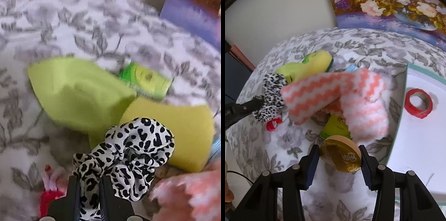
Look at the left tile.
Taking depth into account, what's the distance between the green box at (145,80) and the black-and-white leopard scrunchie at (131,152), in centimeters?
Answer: 14.4 cm
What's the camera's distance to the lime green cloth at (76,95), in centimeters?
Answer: 24.9 cm
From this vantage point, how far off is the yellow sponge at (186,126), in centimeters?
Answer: 18.7 cm
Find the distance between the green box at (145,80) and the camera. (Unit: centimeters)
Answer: 25.7 cm
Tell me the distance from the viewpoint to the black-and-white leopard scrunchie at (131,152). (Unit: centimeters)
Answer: 14.6 cm
